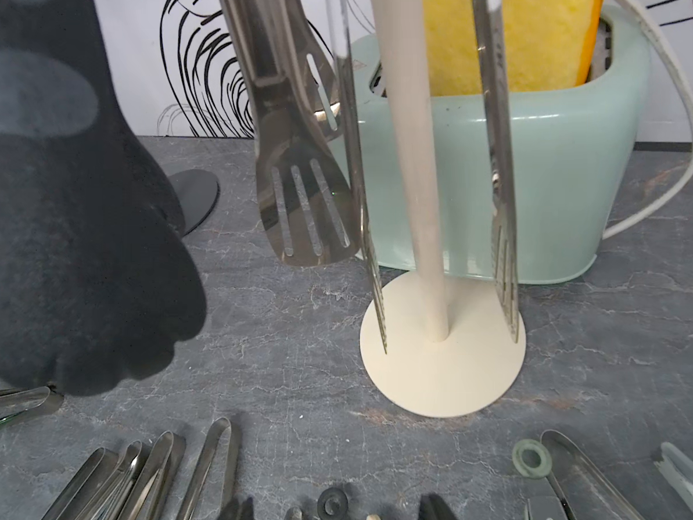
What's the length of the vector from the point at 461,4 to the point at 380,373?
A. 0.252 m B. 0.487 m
A. 0.252 m

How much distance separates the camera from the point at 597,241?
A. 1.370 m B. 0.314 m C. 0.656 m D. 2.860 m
B. 0.314 m

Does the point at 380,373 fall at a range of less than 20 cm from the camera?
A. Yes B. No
B. No

